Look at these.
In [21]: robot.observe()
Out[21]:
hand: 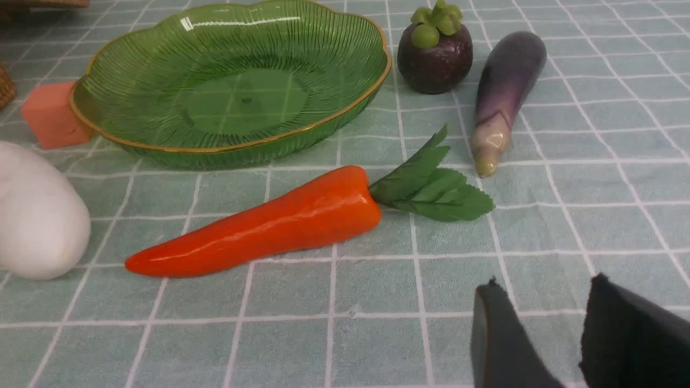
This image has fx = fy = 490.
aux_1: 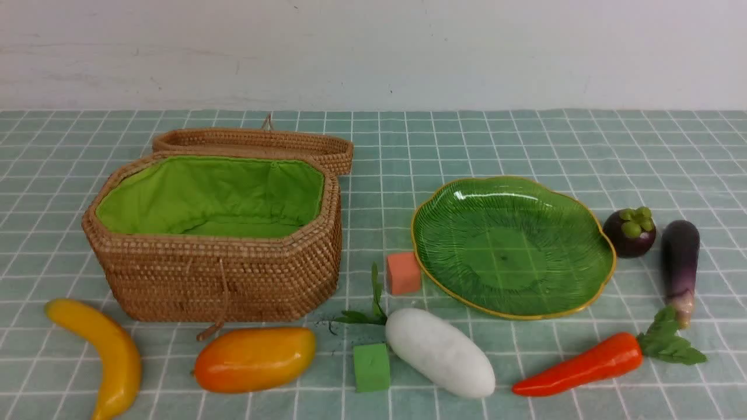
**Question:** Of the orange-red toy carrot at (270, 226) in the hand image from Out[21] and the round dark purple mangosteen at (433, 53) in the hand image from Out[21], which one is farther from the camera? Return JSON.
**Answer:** {"value": "round dark purple mangosteen"}

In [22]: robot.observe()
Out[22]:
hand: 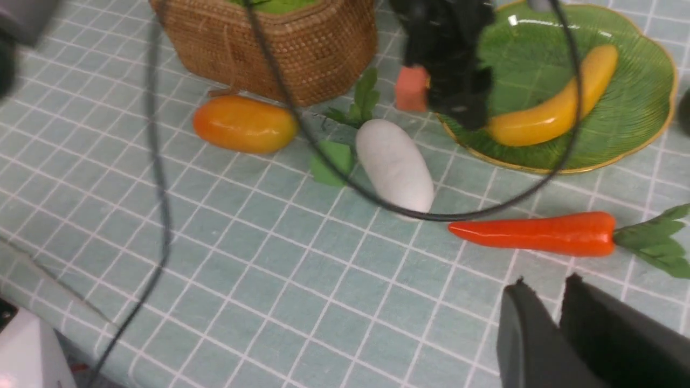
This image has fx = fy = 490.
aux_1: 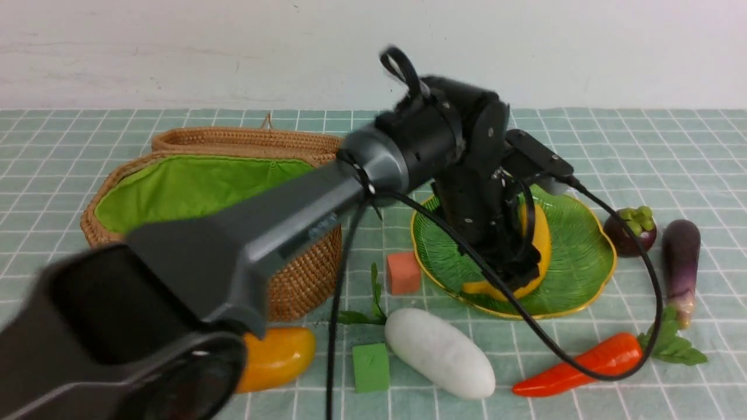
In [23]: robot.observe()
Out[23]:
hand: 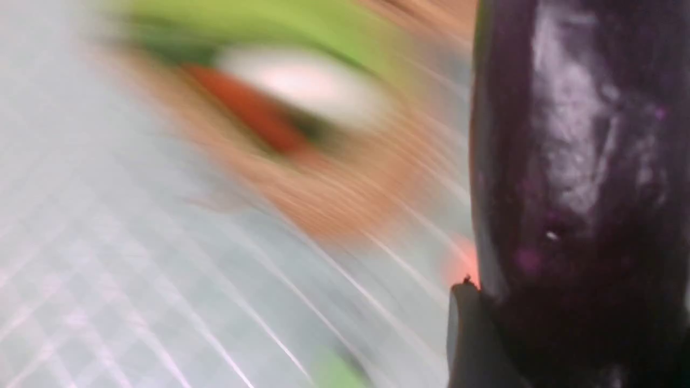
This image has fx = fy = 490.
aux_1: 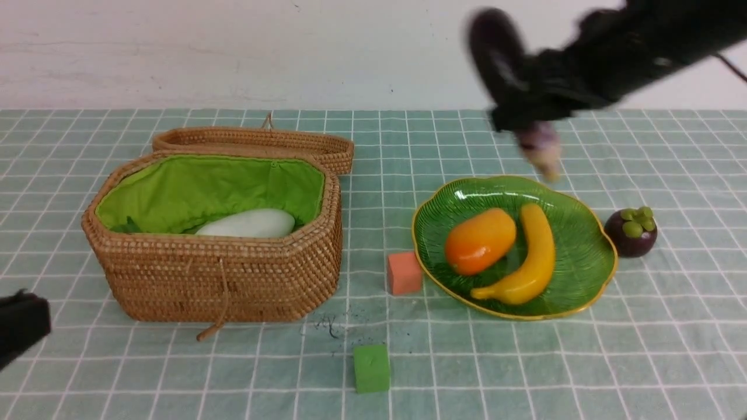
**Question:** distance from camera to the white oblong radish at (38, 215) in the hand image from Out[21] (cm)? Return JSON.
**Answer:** {"value_cm": 25.7}

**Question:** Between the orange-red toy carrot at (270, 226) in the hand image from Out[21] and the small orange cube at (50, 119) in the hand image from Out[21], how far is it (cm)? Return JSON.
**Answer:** {"value_cm": 22.0}

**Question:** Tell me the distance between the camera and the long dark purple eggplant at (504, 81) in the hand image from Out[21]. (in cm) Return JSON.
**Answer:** {"value_cm": 36.4}

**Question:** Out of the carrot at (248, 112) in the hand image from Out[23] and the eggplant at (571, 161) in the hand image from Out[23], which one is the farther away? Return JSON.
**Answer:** {"value": "carrot"}

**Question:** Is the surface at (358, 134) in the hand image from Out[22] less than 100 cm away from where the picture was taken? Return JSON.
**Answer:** {"value": true}

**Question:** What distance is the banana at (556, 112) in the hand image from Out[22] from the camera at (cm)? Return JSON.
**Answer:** {"value_cm": 47.8}

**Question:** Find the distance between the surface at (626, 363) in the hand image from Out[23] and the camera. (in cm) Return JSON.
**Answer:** {"value_cm": 8.9}

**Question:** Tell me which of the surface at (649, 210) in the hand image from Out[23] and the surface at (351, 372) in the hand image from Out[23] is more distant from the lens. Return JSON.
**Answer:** {"value": "surface at (351, 372) in the hand image from Out[23]"}

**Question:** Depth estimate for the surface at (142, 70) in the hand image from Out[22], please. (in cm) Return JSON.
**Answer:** {"value_cm": 70.0}

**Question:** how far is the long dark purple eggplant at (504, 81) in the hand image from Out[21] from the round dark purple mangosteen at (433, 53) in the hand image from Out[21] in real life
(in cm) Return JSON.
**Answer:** {"value_cm": 6.2}

